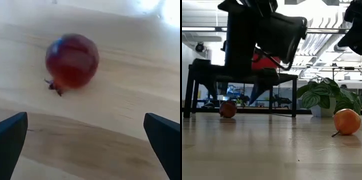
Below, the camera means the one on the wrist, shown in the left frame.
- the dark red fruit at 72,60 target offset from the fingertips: 0.9 centimetres left, 3.4 centimetres up and 3.6 centimetres forward
